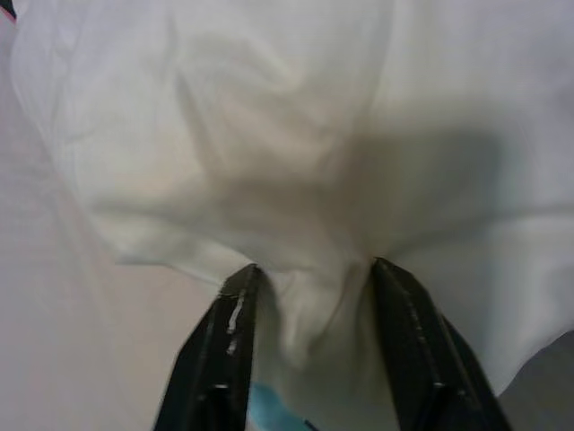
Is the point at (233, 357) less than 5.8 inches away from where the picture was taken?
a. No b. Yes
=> b.
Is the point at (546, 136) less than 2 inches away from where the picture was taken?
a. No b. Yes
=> a.
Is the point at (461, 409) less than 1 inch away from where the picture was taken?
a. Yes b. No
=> b.
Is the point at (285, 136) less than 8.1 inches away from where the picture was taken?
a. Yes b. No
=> a.
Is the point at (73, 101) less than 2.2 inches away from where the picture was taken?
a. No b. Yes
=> a.
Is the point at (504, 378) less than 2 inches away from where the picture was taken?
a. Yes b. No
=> b.
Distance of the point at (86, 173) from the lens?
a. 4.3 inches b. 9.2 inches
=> a.
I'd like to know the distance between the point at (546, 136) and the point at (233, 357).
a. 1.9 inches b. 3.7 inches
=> b.
